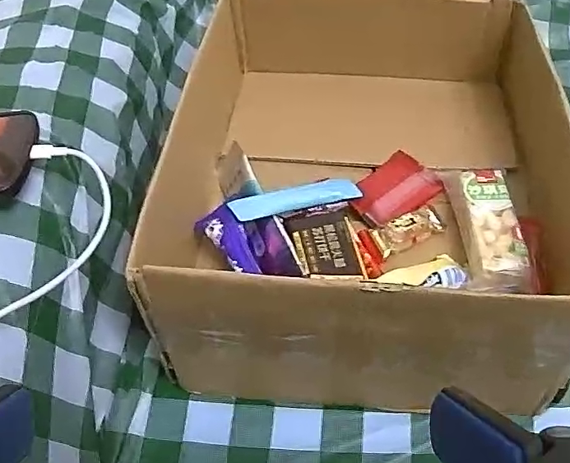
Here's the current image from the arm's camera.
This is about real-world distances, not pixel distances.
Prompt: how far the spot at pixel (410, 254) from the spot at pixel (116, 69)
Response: Approximately 28.7 cm

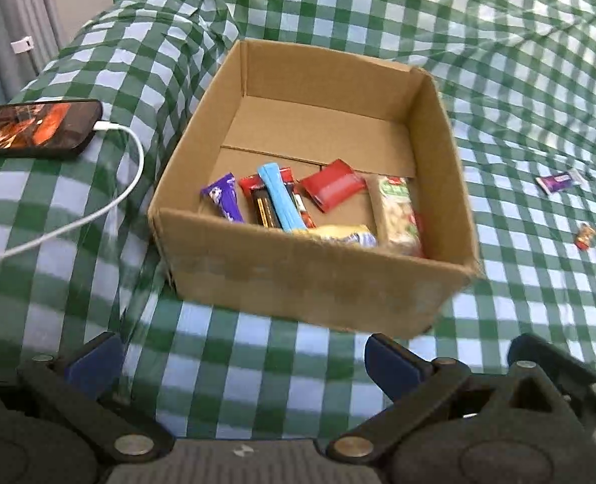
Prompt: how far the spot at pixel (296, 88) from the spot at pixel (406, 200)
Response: Approximately 25.5 cm

